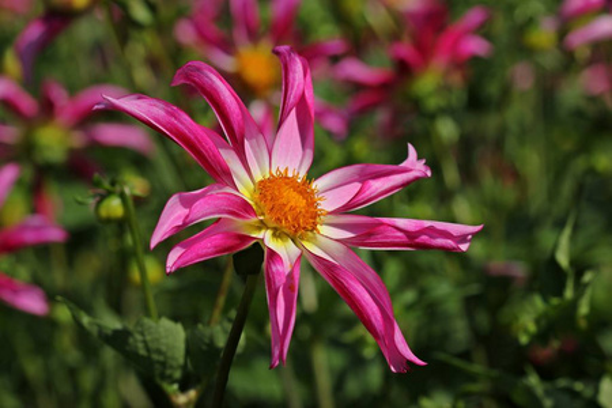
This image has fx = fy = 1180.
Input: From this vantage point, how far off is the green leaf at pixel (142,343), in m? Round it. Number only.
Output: 0.33
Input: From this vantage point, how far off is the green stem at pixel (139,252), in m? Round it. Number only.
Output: 0.34
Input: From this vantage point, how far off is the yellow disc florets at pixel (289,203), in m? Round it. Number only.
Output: 0.34
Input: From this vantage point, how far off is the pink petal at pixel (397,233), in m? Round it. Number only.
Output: 0.33
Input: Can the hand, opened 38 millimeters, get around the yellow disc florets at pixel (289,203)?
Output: yes
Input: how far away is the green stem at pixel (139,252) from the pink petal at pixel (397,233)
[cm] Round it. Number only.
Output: 7
